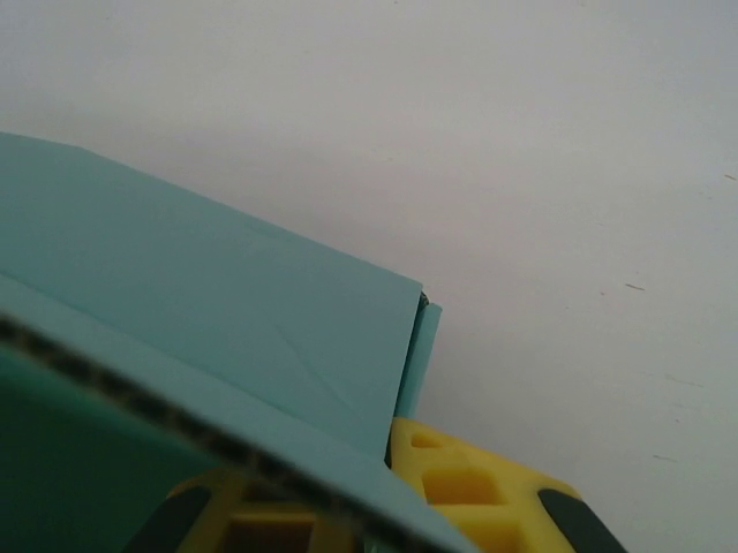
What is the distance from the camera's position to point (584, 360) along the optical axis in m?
0.181

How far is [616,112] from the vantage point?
26.6cm

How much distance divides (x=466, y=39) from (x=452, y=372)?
23.6 centimetres

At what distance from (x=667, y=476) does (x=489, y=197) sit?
0.453ft

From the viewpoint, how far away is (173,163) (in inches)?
9.24

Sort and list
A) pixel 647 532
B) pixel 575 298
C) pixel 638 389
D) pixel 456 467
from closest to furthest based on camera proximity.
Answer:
pixel 456 467 → pixel 647 532 → pixel 638 389 → pixel 575 298

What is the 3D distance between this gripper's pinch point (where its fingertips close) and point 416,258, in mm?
122

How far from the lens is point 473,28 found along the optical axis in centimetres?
31.0

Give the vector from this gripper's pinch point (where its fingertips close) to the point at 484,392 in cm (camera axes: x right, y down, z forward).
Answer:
(4.3, 0.9, 8.0)

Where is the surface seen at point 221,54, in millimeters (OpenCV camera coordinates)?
(-96, -142, 287)

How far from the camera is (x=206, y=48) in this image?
11.44 inches

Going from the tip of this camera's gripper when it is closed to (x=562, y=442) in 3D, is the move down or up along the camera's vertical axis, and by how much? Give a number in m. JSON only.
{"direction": "down", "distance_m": 0.026}

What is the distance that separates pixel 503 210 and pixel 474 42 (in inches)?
5.82

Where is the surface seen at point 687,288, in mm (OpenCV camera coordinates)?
(142, 6, 201)

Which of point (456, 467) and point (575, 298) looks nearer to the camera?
point (456, 467)

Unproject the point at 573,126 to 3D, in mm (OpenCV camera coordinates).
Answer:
(116, -86, 258)

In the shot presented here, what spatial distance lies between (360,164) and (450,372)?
0.120 metres

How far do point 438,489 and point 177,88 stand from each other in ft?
0.906

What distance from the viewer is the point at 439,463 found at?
0.072 m

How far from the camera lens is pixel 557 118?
0.261 m

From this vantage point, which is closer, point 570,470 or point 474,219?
point 570,470

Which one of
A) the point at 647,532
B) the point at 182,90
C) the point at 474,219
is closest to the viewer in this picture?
the point at 647,532

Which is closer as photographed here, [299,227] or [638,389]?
[638,389]

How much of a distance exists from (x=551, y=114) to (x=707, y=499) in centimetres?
20.4

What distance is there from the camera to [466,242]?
211 millimetres

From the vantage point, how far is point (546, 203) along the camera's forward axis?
0.226 metres

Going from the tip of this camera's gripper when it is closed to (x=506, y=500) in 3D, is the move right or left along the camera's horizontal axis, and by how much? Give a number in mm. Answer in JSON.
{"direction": "right", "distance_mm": 18}
